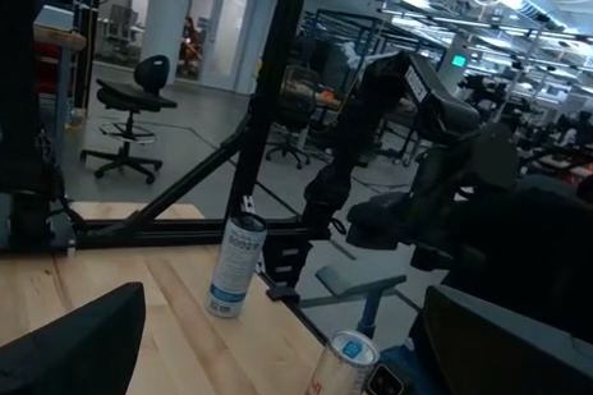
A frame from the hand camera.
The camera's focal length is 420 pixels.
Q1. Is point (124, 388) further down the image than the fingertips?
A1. Yes.

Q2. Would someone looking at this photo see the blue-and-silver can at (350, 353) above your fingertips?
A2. No.

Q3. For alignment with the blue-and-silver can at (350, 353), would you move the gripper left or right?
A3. Right.

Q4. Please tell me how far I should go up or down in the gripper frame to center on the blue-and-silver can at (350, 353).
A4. 0.196 m down.

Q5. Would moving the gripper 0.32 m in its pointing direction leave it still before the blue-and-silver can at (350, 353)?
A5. No.

